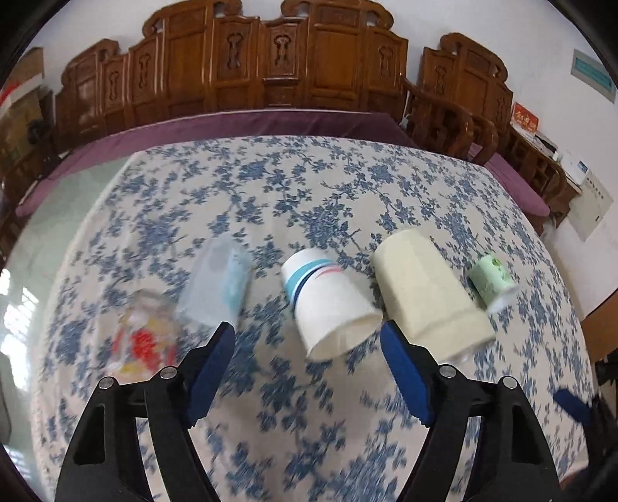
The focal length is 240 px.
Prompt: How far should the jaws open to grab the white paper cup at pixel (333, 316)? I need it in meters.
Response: roughly 0.056 meters

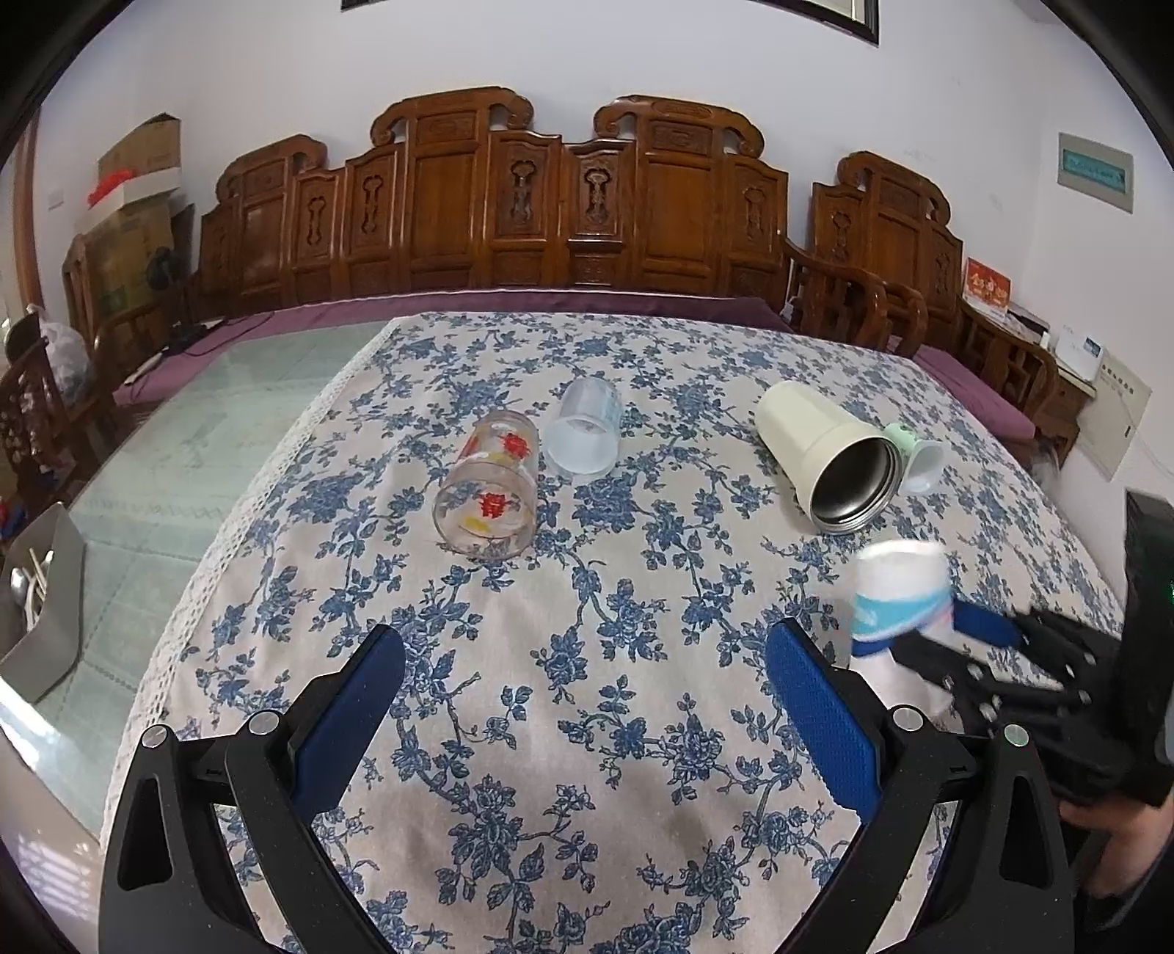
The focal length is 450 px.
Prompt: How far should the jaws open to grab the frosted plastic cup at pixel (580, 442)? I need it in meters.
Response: roughly 0.057 meters

